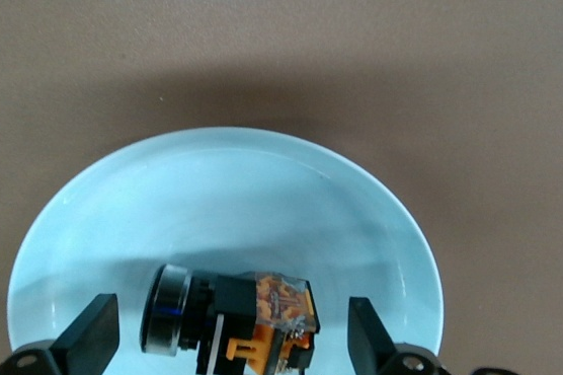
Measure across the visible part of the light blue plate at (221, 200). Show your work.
Actual span ≈ 17.1 cm
Opposite edges: (14, 266), (435, 266)
Span in the image = 435 - 14 = 421 px
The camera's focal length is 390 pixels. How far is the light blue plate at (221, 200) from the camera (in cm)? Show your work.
Depth = focal length × actual span / span in the image = 390 × 17.1 / 421 = 15.8 cm
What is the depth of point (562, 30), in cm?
15.6
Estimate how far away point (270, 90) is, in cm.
15.9
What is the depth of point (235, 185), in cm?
16.3
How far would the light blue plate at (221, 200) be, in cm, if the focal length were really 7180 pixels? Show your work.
Depth = focal length × actual span / span in the image = 7180 × 17.1 / 421 = 291.6 cm
